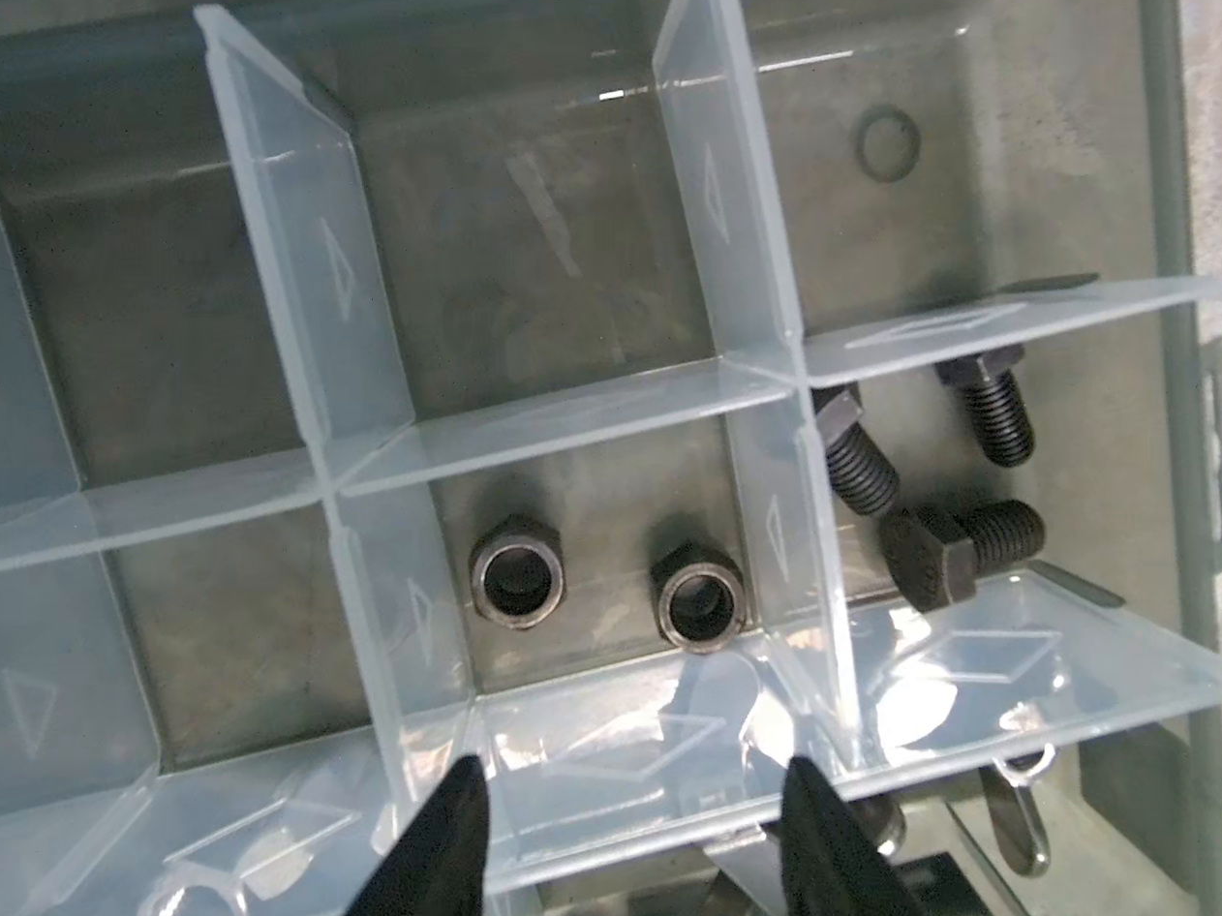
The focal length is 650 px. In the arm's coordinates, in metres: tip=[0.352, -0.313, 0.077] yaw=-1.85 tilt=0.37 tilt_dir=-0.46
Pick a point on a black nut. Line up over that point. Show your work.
Black nut: at (521, 549)
Where the gripper would land: (605, 607)
Error right in the picture ≈ -0.020 m
Error up in the picture ≈ 0.017 m
Picture right, in the arm's axes = (cos(yaw), sin(yaw)) = (cos(-1.85), sin(-1.85)) = (-0.276, -0.961)
Picture up, in the arm's axes = (-sin(yaw), cos(yaw)) = (0.961, -0.276)
Move = error right × picture right + error up × picture up = -0.020 × (-0.276, -0.961) + 0.017 × (0.961, -0.276) = (0.022, 0.015) m
New position = tip + move = (0.352, -0.313) + (0.022, 0.015) = (0.374, -0.298) m
Length of the move = √(0.022² + 0.015²) = 0.027 m
Already lined up (within 0.02 m)? 0.027 ≥ 0.02, so no
